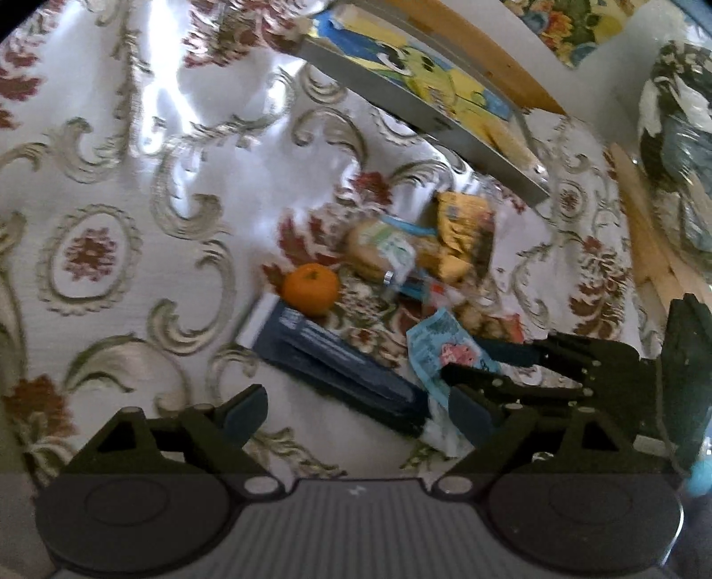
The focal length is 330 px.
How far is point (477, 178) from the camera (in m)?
0.309
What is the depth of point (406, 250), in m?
0.258
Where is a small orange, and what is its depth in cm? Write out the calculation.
Location: (310, 288)
Edge pixels: (289, 273), (334, 302)
Apparent span = √((334 - 289)² + (302 - 273)²) = 54 px
True span ≈ 3.7 cm
Distance = focal length · true span / apparent span = 330 · 3.7 / 54 = 22.6 cm
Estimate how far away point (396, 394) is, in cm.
21.8
